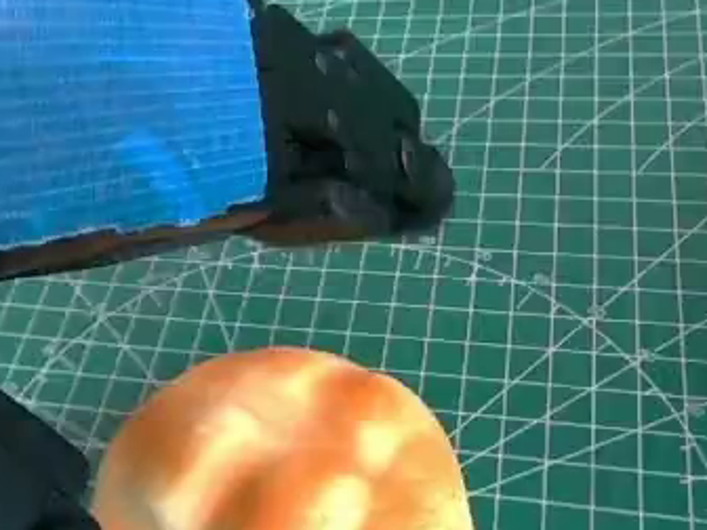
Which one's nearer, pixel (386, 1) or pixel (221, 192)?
Pixel (221, 192)

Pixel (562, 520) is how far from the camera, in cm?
17 centimetres

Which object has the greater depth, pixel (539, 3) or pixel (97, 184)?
Pixel (539, 3)

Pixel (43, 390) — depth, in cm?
20 centimetres

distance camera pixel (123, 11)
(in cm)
7 centimetres

